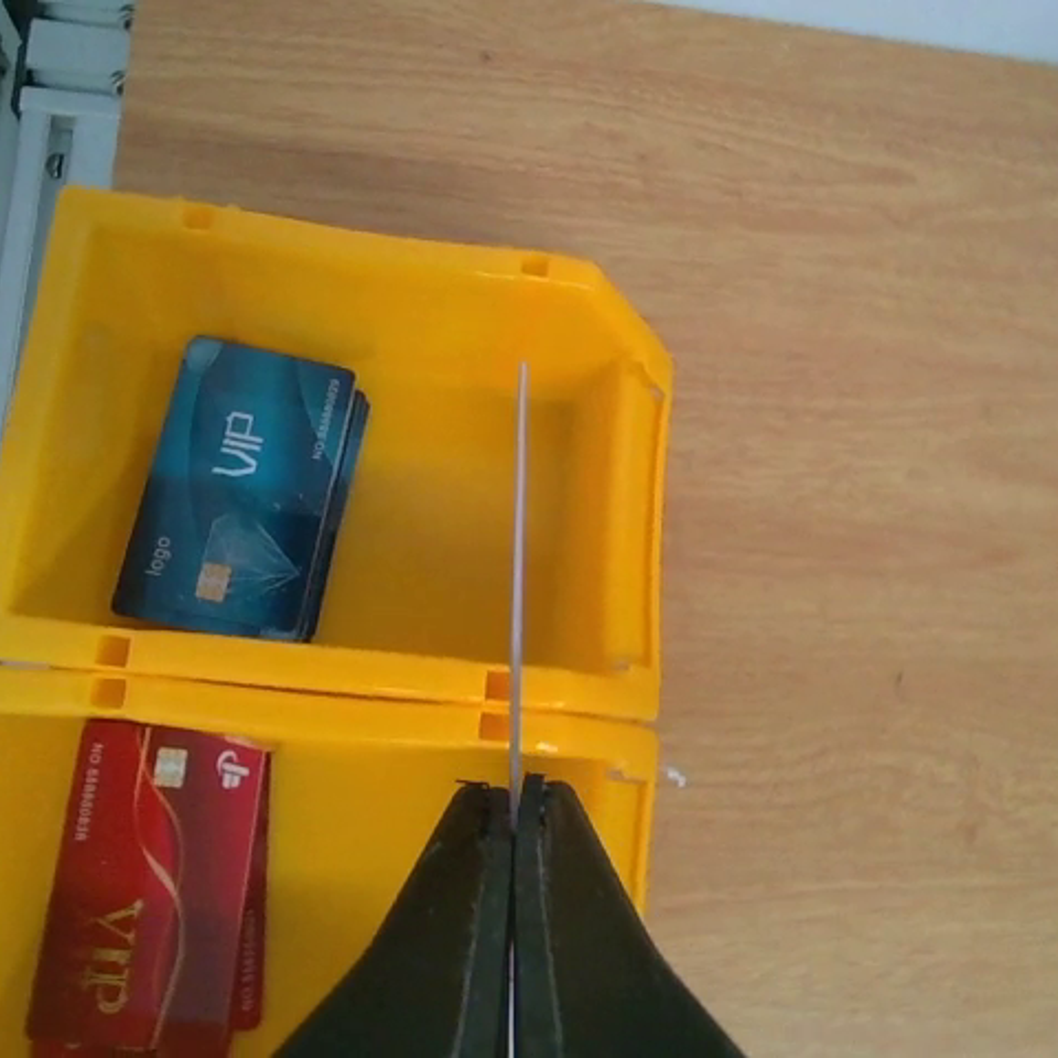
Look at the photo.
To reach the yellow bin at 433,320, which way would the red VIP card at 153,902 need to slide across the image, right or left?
Right.
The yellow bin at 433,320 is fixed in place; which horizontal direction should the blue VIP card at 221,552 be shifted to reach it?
Right.
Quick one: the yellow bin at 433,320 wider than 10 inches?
No.
